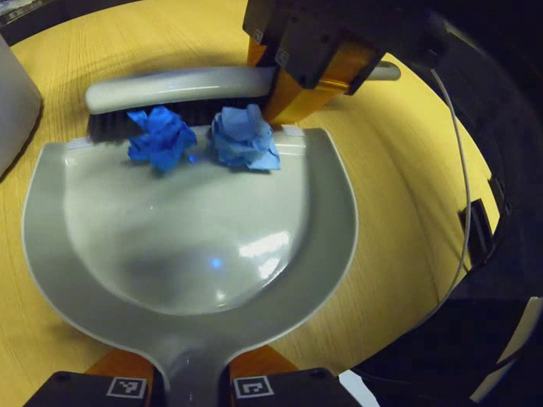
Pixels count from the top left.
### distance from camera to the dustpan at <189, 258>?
0.131 m

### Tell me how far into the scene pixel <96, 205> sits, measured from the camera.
0.122 m

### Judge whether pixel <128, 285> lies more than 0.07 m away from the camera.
yes

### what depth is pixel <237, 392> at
0.058 m

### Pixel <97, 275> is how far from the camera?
0.109 m

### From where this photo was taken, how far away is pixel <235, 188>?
0.151 m

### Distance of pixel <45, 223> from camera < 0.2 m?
yes

